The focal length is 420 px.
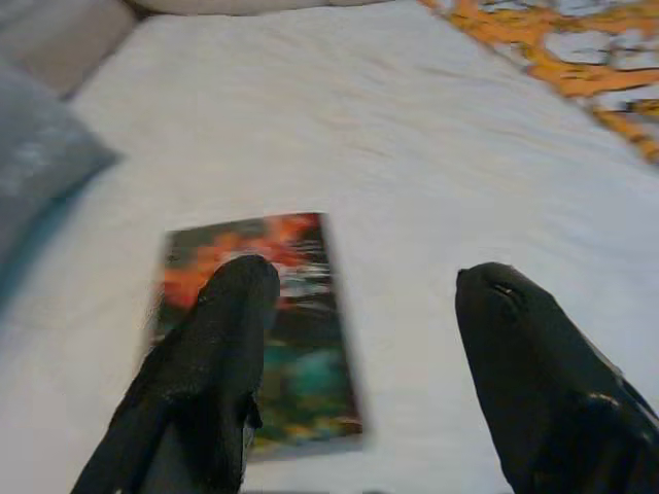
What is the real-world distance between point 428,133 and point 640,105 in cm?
28.5

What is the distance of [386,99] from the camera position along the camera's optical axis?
0.622 metres

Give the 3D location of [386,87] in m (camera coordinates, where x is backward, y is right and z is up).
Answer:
(-0.657, 0.084, 0.252)

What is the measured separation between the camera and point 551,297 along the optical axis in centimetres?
7.8

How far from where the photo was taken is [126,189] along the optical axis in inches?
17.73

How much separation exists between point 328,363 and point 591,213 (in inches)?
12.28

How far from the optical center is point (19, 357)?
0.294m

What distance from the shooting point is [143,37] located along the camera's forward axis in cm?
87.2

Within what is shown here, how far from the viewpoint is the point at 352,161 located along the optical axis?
49.2cm

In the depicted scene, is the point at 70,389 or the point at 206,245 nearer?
the point at 70,389

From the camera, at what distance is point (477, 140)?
1.725 ft

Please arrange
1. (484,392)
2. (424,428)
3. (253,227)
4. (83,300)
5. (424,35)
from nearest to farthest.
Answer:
1. (484,392)
2. (424,428)
3. (83,300)
4. (253,227)
5. (424,35)

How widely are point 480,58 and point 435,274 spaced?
21.84 inches

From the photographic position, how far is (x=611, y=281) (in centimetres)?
34.6

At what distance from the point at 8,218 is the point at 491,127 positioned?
0.538 metres

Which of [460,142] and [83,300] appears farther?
[460,142]

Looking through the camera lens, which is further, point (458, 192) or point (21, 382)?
point (458, 192)

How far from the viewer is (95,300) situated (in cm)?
33.3

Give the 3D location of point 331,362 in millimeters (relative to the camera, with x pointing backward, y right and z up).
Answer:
(-283, -2, -79)

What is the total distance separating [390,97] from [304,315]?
436 mm

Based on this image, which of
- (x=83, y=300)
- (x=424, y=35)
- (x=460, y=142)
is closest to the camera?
(x=83, y=300)

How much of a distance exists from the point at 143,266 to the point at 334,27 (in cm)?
74.3

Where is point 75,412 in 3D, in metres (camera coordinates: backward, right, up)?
(-0.265, -0.166, -0.106)
